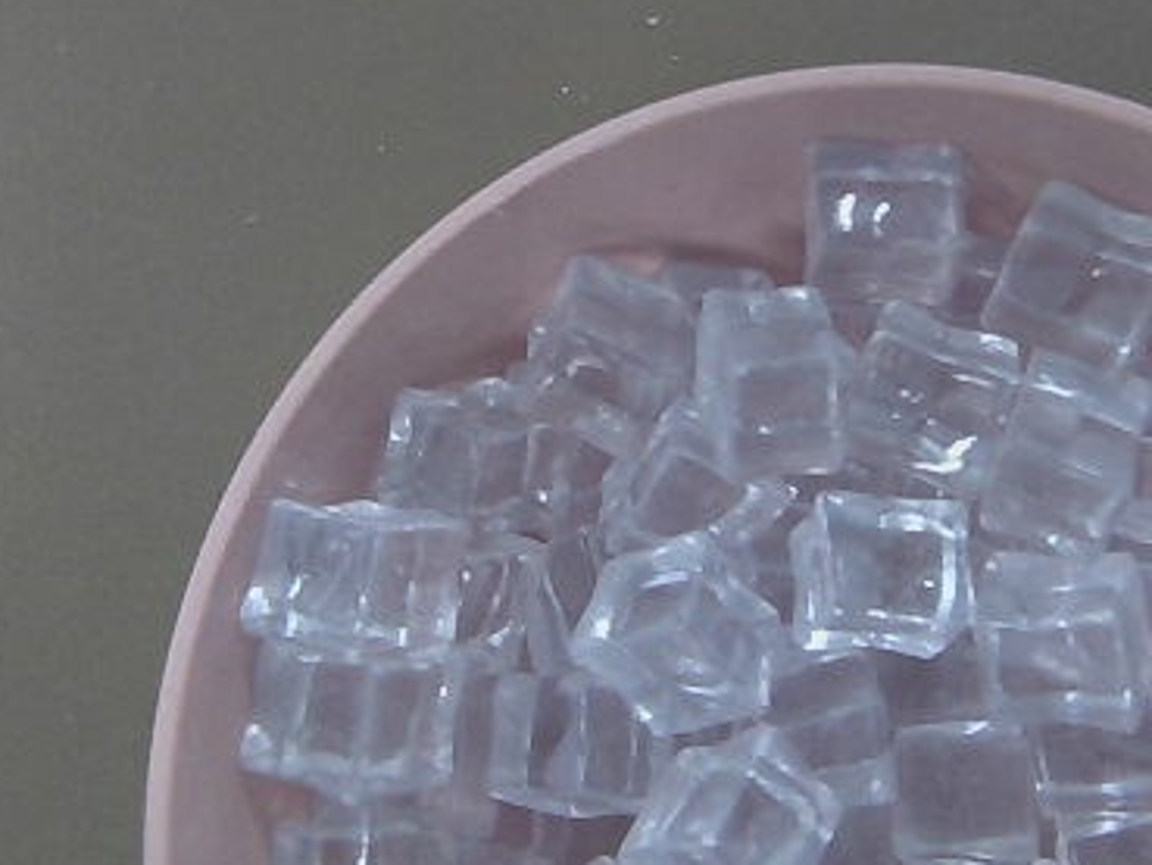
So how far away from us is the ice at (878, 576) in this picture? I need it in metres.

Looks like 0.227 m.

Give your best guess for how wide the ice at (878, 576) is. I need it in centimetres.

Somewhere near 2.7 cm.

